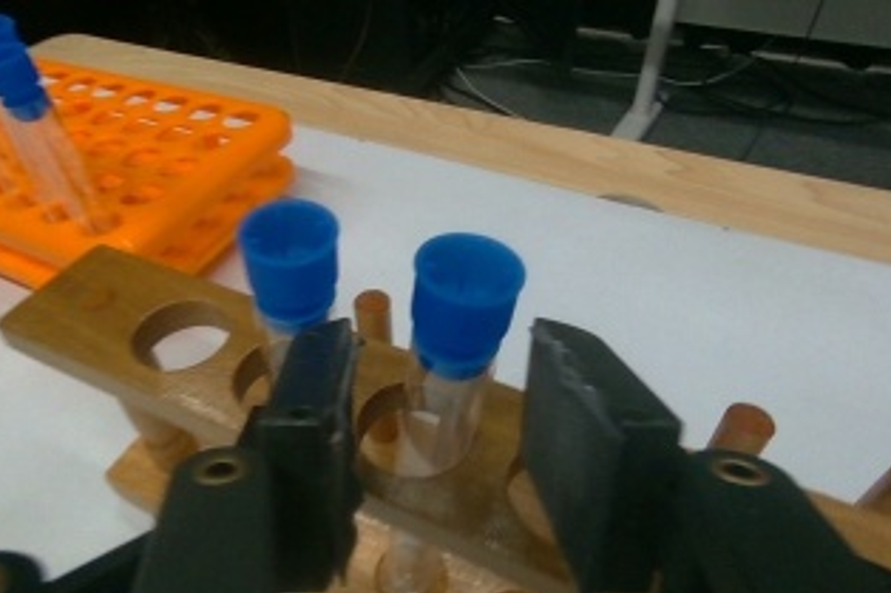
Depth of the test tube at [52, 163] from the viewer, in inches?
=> 8 inches
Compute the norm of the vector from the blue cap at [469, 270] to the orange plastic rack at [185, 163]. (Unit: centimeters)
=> 22 centimeters
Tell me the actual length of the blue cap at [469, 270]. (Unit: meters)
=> 0.02 meters
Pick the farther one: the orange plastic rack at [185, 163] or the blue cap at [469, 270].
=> the orange plastic rack
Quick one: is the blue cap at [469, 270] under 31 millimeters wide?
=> yes
